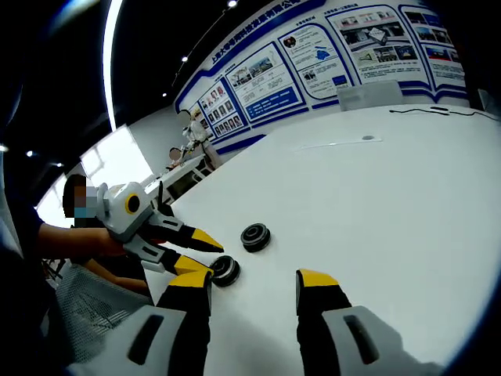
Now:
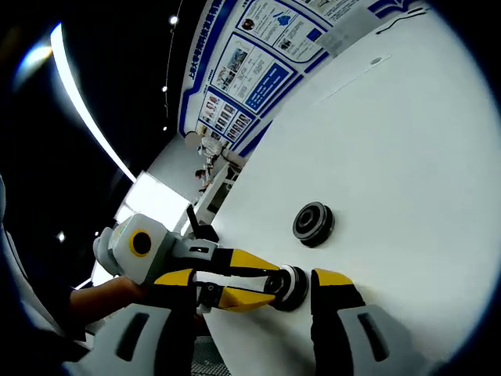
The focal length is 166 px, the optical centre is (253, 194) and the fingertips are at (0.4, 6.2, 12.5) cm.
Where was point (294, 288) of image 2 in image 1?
[229, 272]
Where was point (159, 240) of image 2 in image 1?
[144, 206]
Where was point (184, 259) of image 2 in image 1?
[157, 227]
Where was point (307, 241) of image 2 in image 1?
[247, 246]
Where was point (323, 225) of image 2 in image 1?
[261, 240]
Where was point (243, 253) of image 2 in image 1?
[202, 233]
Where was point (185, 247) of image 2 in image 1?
[160, 219]
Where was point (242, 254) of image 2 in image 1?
[201, 233]
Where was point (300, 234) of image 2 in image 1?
[245, 240]
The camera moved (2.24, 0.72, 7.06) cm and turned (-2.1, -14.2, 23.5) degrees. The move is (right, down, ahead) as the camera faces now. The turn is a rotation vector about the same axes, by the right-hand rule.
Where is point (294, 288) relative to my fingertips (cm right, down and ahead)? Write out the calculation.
Same point in image 1: (229, 272)
Lens distortion: too large to triangulate
Depth by eye: about 11.4 cm
Right of the camera: about 3.2 cm
Down from the camera: about 7.5 cm
Offset = (right, down, depth) - fingertips = (3.2, 7.5, 11.4) - (0.4, 6.2, 12.5) = (2.8, 1.3, -1.1) cm
Is that point where the fingertips would close? maybe
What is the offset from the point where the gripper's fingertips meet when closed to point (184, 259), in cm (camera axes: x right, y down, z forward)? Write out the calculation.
Same point in image 1: (157, 227)
Lens distortion: significant, but it mostly cancels in the depth
Corrected for the turn = (157, 227) rotated by (2.1, 14.2, -23.5) degrees = (223, 242)
Parallax in x = 223 - 184 = 39 px
Pixels from centre = 223 - 253 = -30 px
Depth = (focal length * move right - pixels from centre * move ahead) / parallax = (166 * 2.24 - (-30) * 7.06) / 39 = (371.84 - (-211.8)) / 39 = 583.64 / 39 = 15.0 cm
Right of the camera: about -7.1 cm
Down from the camera: about 6.7 cm
Offset = (right, down, depth) - fingertips = (-7.1, 6.7, 15.0) - (0.4, 6.2, 12.5) = (-7.5, 0.5, 2.5) cm
Is that point where the fingertips would close? no
